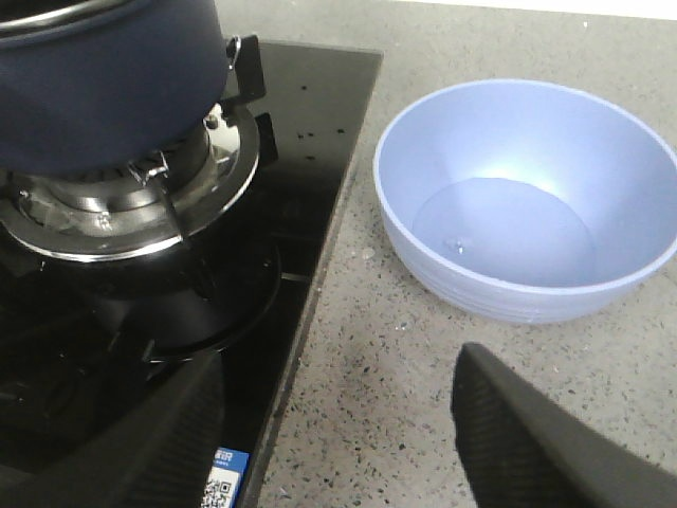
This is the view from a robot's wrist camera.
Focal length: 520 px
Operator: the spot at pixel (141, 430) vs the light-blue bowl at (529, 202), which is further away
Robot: It's the light-blue bowl at (529, 202).
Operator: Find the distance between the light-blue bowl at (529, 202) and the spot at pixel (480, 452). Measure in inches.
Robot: Estimated: 9.9 inches.
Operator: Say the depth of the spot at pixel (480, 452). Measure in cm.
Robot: It's 9.8 centimetres away.
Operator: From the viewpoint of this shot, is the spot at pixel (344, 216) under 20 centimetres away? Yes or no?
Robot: no
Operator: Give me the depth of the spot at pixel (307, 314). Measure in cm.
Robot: 29.2 centimetres.
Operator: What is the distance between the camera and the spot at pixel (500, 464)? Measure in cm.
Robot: It's 8.9 centimetres away.
